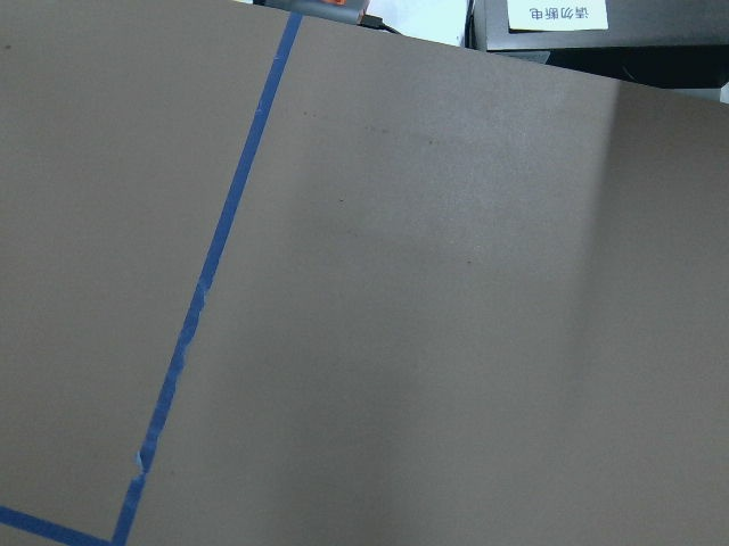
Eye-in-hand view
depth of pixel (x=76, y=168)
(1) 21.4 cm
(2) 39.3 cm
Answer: (2) 39.3 cm
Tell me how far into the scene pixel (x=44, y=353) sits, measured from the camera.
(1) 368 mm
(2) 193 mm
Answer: (1) 368 mm
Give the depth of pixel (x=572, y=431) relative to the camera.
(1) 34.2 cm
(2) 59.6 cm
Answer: (1) 34.2 cm
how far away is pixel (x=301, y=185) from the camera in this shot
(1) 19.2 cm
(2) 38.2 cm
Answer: (2) 38.2 cm
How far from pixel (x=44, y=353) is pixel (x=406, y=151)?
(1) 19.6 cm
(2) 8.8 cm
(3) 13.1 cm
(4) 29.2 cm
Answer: (4) 29.2 cm
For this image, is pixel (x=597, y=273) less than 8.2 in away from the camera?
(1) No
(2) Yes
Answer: (1) No
